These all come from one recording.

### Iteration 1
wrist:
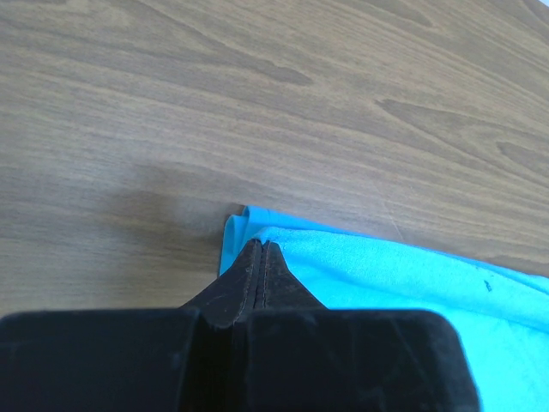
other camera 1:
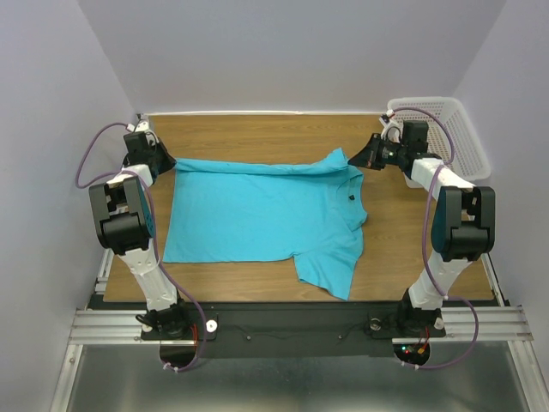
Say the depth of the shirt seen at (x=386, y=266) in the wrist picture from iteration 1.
0.210 meters.

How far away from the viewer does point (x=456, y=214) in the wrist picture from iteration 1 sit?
0.256 meters.


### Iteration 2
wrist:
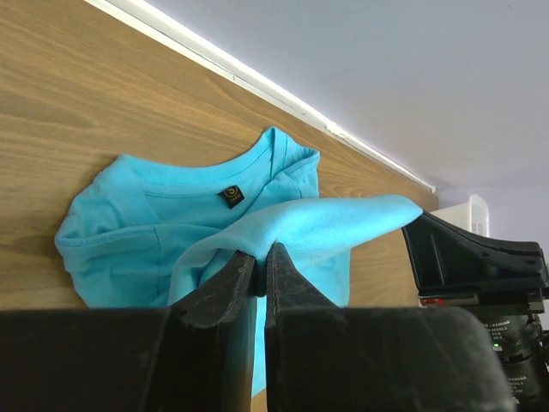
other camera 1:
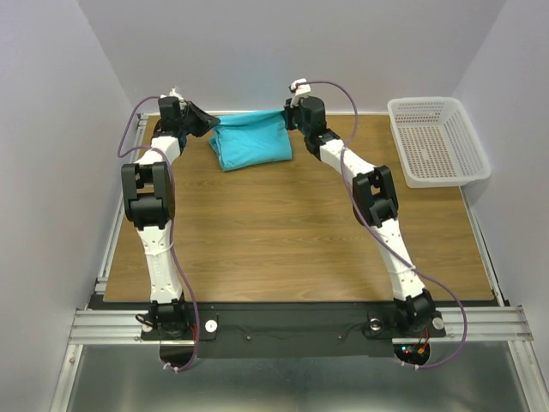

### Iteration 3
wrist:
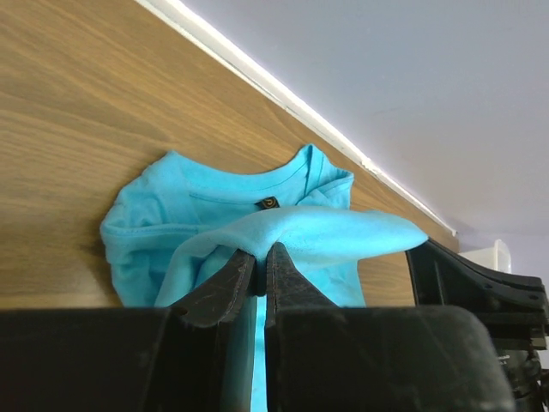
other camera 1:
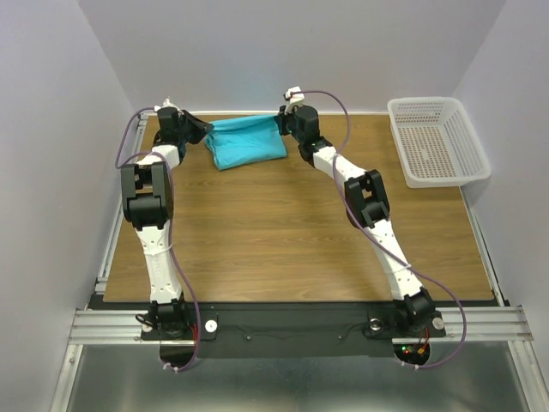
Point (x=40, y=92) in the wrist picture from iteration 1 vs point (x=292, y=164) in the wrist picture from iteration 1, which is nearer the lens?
Point (x=40, y=92) in the wrist picture from iteration 1.

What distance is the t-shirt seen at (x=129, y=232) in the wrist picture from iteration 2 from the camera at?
0.201 meters.

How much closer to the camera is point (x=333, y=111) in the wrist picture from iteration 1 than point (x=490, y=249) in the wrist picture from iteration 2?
0.074 meters.

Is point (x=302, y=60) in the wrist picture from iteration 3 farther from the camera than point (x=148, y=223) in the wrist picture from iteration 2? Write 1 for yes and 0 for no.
1

